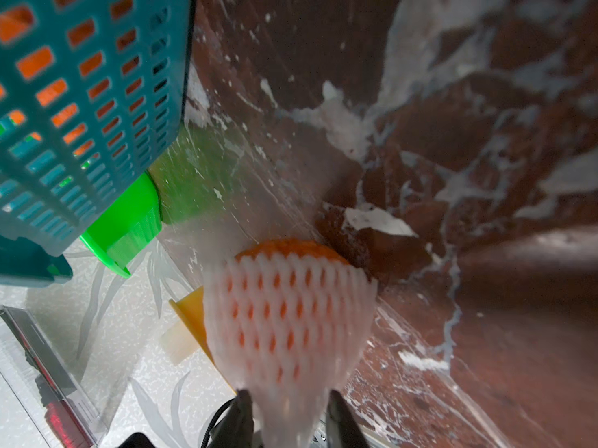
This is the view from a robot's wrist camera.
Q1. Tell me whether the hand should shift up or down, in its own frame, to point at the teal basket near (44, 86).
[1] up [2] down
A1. 1

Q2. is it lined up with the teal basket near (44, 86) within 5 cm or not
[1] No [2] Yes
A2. 1

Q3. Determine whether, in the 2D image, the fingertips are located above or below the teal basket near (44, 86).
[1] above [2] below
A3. 2

